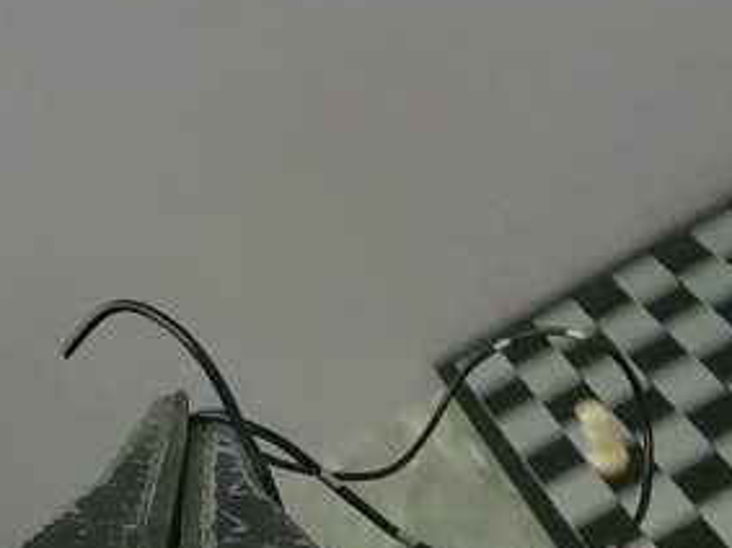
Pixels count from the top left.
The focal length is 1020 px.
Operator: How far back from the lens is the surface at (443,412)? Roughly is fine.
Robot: 813 millimeters
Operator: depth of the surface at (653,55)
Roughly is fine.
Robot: 759 millimeters
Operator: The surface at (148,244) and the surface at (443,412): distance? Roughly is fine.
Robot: 277 millimeters
